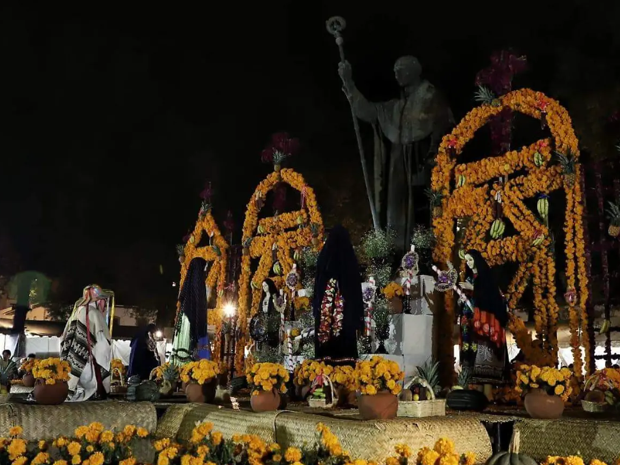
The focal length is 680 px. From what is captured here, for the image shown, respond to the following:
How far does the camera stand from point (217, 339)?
17920mm

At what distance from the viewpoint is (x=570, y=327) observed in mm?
10281

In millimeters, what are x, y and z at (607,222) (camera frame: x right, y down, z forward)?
(6035, -200, 13917)

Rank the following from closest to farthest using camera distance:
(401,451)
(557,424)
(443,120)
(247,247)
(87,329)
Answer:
(401,451)
(557,424)
(87,329)
(443,120)
(247,247)

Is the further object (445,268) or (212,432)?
(445,268)

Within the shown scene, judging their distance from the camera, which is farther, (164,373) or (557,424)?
(164,373)

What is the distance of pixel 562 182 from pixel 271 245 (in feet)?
24.2

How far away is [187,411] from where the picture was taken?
6861 millimetres

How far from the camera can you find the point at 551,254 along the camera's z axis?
10.8 m

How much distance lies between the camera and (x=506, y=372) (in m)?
9.80

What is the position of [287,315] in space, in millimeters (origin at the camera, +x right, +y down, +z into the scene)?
(-494, 1830, 15103)

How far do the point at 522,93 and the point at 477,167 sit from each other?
1397 millimetres

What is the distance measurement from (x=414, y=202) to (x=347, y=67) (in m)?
2.96

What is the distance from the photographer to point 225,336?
1741cm

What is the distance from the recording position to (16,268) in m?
26.8

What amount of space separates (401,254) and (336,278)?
2.90 metres

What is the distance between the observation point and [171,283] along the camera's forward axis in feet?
89.6

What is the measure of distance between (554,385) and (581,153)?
6328mm

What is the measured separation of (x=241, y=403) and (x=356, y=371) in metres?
2.45

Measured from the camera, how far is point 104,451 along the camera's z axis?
15.2 feet

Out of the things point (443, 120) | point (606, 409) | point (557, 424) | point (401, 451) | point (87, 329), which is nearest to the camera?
point (401, 451)

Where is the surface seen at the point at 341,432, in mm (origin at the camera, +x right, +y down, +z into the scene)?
(229, 1454, 4947)
